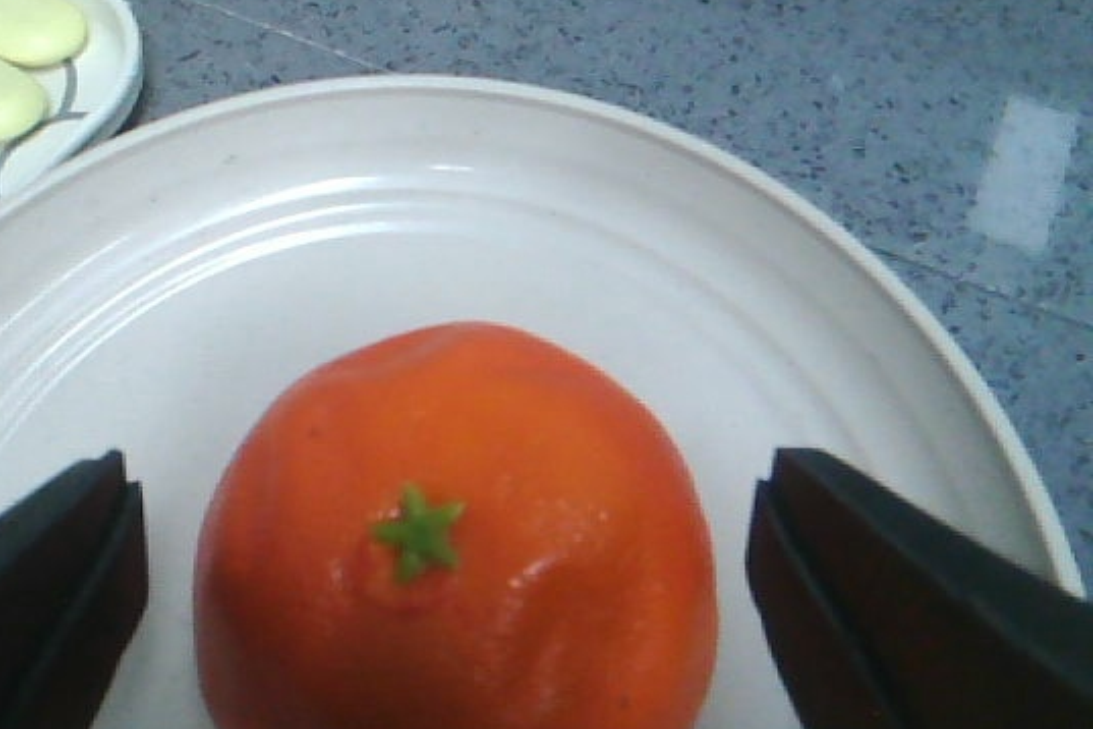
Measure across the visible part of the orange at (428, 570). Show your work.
Real size ≈ 6.4 cm
Opposite edges: (198, 570), (713, 570)
Apparent size = 713 − 198 = 515 px
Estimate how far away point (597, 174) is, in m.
0.192
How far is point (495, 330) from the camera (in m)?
0.140
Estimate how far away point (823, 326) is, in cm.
17.4
